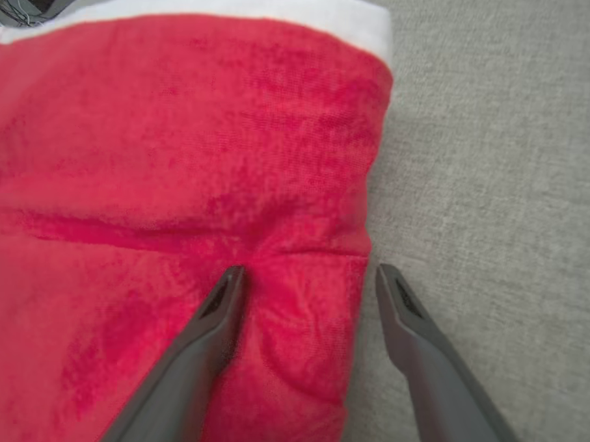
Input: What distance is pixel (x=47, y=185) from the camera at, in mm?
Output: Roughly 120 mm.
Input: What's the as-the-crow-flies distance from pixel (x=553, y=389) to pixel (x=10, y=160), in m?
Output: Roughly 0.189 m.
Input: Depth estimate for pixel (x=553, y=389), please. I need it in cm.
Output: Roughly 7.6 cm.
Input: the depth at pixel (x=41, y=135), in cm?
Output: Roughly 12.2 cm.
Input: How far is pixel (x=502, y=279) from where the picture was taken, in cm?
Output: Roughly 9.4 cm.
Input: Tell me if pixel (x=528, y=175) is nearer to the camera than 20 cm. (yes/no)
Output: Yes.
